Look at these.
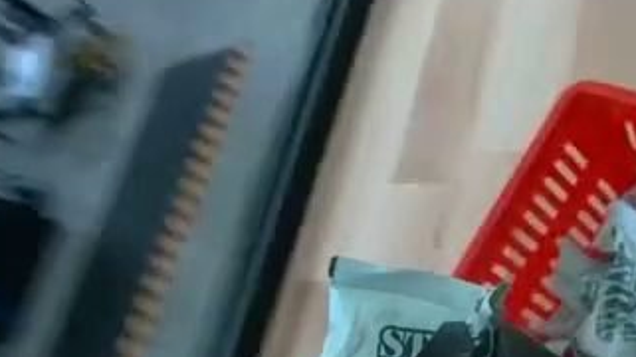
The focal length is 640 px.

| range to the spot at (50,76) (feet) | 9 |
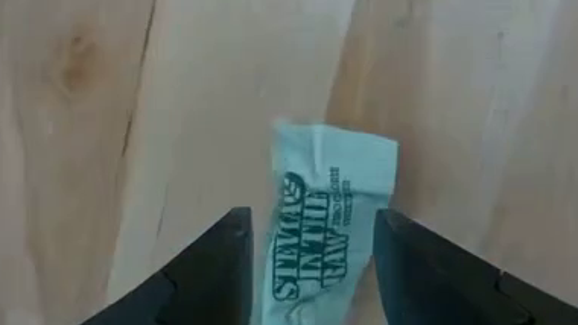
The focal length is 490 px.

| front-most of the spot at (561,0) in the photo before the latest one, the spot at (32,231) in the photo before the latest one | spot at (561,0) in the photo before the latest one |
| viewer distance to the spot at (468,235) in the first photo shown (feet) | 1 |
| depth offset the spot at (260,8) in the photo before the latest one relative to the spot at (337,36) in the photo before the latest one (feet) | 6 |
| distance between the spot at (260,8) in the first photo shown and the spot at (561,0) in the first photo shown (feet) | 6 |
